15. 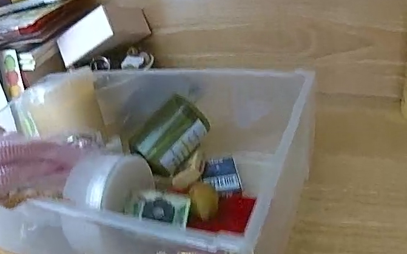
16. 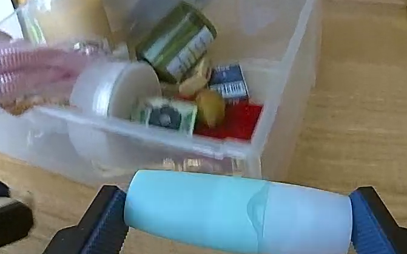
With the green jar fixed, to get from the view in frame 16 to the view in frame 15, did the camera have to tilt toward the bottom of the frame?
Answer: No.
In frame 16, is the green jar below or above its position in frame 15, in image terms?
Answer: Above.
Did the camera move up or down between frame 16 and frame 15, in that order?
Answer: Up.
